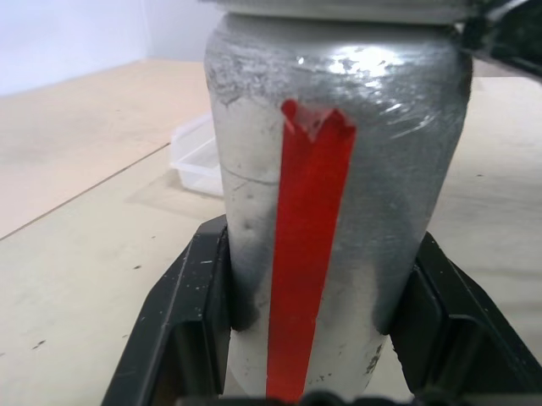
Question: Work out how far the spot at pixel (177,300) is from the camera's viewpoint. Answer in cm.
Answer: about 6.3 cm

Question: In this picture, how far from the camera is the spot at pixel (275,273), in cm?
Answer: about 6.4 cm

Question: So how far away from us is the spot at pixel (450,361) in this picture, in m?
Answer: about 0.065 m

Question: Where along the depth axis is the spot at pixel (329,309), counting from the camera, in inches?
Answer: about 2.6 in

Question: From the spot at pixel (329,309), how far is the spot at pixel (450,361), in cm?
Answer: about 2.6 cm

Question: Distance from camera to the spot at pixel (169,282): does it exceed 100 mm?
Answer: no

